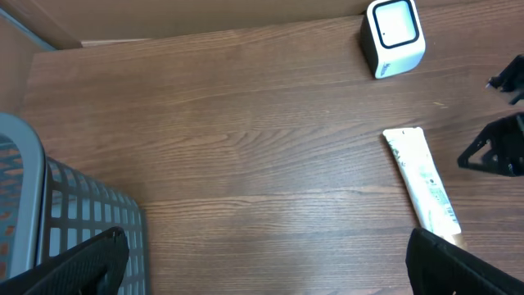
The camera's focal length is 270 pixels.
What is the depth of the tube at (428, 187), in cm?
43.7
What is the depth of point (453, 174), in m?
0.464
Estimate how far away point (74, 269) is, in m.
0.070
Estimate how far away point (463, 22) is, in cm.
55.6
